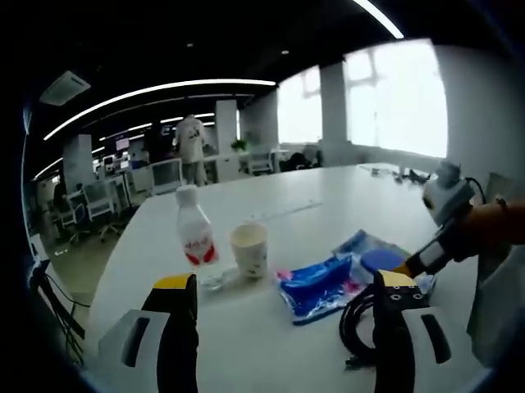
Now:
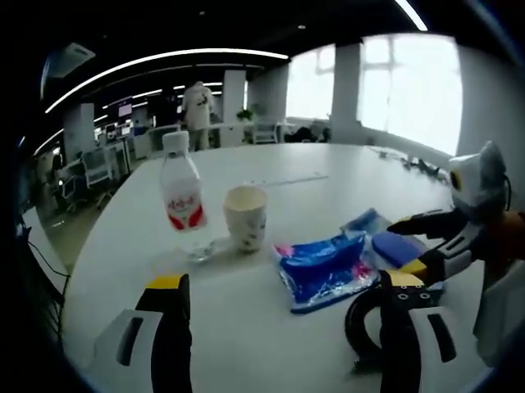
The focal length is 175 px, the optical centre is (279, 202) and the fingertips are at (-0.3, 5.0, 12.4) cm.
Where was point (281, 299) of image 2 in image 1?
[283, 316]
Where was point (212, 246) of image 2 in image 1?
[223, 277]
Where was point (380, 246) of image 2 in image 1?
[368, 263]
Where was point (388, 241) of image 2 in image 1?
[376, 258]
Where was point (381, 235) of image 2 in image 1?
[369, 253]
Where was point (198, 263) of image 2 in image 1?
[212, 291]
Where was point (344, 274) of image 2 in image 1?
[337, 290]
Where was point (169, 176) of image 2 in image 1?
[184, 222]
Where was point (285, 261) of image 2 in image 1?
[285, 284]
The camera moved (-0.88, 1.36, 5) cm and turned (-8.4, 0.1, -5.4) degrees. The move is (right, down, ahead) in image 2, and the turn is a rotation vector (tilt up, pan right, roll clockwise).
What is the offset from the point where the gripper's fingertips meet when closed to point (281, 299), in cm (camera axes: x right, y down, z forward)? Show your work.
In image 1: (283, 316)
Lens distortion: too large to triangulate
Depth ≈ 18.4 cm
Right of the camera ≈ 0.2 cm
Down from the camera ≈ 11.5 cm
From the fingertips = (right, down, depth) - fingertips = (0.2, 11.5, 18.4) - (-0.3, 5.0, 12.4) = (0.5, 6.5, 6.0) cm
Between the fingers? no
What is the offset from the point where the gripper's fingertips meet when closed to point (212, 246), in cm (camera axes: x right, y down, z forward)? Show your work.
In image 1: (223, 277)
Lens distortion: small
Without the rotation = (223, 277) rotated by (8.4, -0.1, 5.4) degrees = (220, 243)
Shift in x = 220 - 212 = 8 px, too small to triangulate
Depth ≈ 24.6 cm
Right of the camera ≈ -10.4 cm
Down from the camera ≈ 6.8 cm
From the fingertips = (right, down, depth) - fingertips = (-10.4, 6.8, 24.6) - (-0.3, 5.0, 12.4) = (-10.1, 1.8, 12.2) cm
Between the fingers? no
